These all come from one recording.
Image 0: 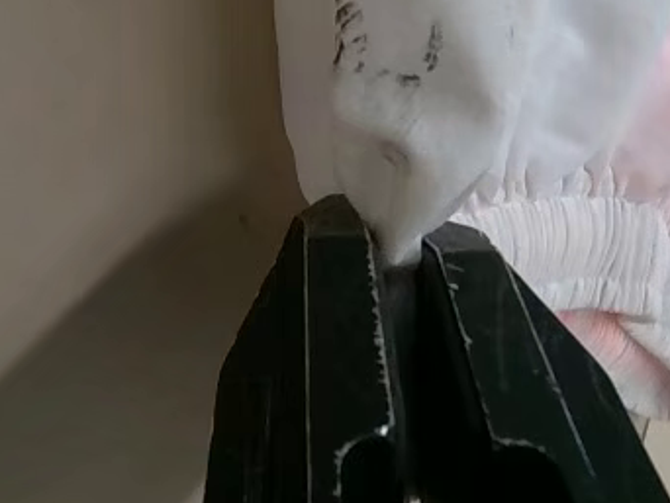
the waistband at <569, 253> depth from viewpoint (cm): 11.5
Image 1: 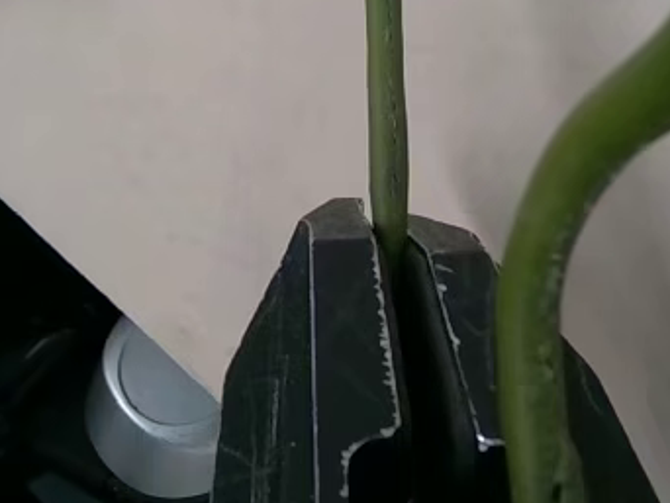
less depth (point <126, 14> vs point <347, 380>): point <347, 380>
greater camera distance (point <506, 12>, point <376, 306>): point <506, 12>
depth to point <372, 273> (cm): 7.3
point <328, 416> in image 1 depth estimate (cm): 6.0
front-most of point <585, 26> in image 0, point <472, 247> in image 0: point <472, 247> in image 0
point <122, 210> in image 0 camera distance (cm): 8.5
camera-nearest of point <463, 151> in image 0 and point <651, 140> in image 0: point <463, 151> in image 0
